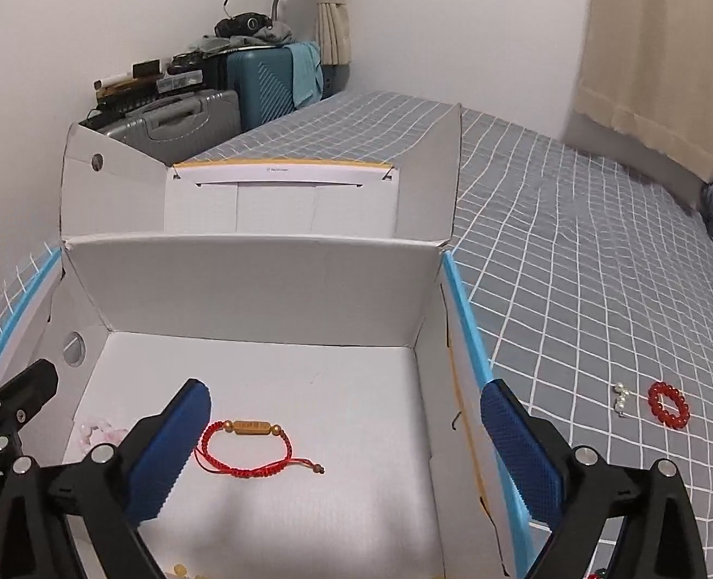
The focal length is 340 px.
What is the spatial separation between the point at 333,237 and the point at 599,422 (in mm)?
310

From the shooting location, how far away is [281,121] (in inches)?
34.74

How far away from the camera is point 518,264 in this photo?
45.3 centimetres

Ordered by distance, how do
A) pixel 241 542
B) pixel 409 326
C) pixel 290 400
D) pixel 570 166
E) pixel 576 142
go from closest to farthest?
pixel 241 542 < pixel 290 400 < pixel 409 326 < pixel 570 166 < pixel 576 142

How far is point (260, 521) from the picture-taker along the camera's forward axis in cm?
18.9

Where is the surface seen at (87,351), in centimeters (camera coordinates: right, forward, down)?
(-26.5, 24.8, 6.1)

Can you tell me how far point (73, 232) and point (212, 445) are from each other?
0.230 metres

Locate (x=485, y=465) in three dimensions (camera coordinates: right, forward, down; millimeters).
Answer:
(66, 144, 89)

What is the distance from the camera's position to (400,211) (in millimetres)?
438

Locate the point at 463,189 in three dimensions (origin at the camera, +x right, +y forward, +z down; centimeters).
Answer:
(22.1, 64.5, -20.6)

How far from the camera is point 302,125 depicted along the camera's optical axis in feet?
2.833

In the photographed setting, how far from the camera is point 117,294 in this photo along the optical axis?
0.839 feet

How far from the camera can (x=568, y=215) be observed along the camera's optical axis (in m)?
0.614

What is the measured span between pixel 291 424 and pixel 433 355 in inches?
4.89

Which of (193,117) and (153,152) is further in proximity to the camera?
(193,117)

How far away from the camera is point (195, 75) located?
717 millimetres

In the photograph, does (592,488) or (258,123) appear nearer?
(592,488)

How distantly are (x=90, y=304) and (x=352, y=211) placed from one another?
0.346 metres

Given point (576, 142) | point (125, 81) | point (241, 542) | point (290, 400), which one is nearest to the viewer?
point (241, 542)

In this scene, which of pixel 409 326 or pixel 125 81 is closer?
pixel 409 326

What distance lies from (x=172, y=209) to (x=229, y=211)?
0.092 metres

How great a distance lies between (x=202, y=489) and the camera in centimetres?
19.9

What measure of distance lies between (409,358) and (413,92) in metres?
1.102
